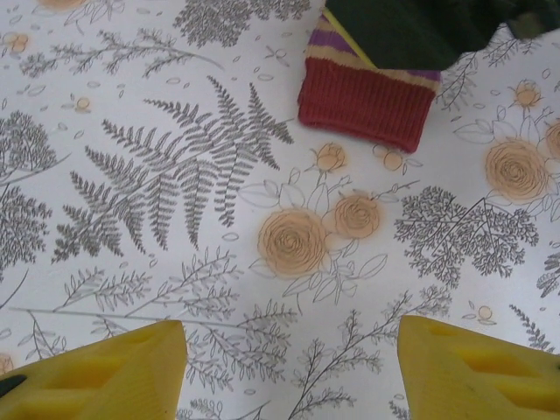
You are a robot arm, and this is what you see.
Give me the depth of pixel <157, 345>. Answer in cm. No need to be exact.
Approx. 8 cm
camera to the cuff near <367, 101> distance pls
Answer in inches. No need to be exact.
Approx. 8 in
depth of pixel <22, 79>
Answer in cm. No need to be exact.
Approx. 22 cm
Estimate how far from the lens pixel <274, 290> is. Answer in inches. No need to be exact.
Approx. 8 in
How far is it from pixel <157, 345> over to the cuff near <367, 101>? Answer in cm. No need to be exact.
Approx. 18 cm
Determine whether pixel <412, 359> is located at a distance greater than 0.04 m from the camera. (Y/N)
Y
